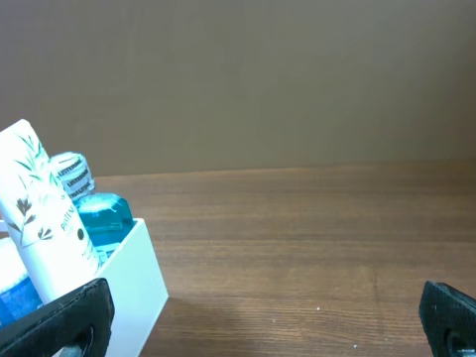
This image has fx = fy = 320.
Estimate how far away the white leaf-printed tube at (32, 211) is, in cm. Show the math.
Real span ≈ 4.6 cm
Edge pixels: (6, 224), (66, 195)
Span in the image = √((66 − 6)² + (224 − 195)²) = 67 px
Distance from the camera = focal length × real span / span in the image = 320 × 4.6 / 67 = 22.0 cm
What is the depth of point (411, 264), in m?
0.363
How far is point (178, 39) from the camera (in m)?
0.539
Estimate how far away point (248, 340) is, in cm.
29.3
